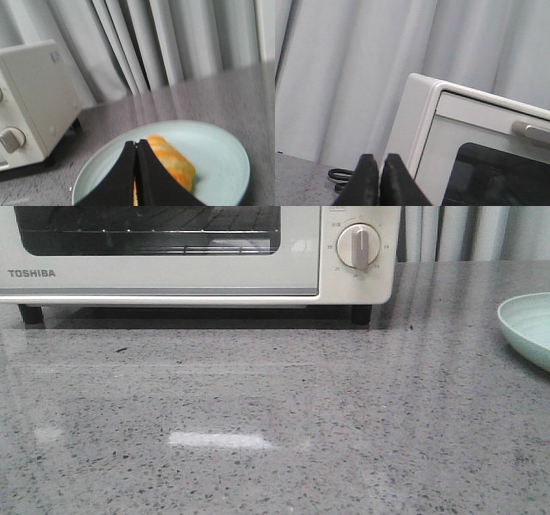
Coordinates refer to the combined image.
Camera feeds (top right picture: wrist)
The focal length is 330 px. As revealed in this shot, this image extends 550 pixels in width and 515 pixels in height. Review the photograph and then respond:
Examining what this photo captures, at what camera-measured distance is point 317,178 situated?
537 millimetres

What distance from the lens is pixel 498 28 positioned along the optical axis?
25.93 inches

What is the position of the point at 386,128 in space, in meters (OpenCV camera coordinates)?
(-0.048, 0.048, 0.619)

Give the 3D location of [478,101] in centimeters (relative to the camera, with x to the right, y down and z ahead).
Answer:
(6.2, -0.2, 32.8)

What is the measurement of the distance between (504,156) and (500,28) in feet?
1.25

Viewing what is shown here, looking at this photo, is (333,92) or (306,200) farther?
(333,92)

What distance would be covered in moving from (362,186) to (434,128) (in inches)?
9.62

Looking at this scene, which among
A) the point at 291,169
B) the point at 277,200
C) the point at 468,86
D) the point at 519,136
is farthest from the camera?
the point at 468,86

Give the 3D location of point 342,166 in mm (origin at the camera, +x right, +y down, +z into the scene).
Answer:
(-132, 119, 626)

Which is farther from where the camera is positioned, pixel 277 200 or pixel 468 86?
pixel 468 86

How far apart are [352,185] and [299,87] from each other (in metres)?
0.53

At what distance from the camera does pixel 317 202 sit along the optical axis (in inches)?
18.00

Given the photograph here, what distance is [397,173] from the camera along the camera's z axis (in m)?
0.10

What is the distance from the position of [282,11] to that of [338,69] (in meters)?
0.14

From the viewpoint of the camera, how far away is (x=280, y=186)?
0.47 metres

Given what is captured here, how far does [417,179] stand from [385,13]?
362 millimetres

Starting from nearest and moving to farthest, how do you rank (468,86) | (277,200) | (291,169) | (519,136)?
1. (519,136)
2. (277,200)
3. (291,169)
4. (468,86)

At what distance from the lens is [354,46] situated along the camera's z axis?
60.6 centimetres

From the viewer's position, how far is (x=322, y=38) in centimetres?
58.2

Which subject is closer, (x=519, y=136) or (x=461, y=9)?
(x=519, y=136)

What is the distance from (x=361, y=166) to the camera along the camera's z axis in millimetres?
100

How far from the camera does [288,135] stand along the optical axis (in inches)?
23.46

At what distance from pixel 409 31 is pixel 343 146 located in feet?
0.81
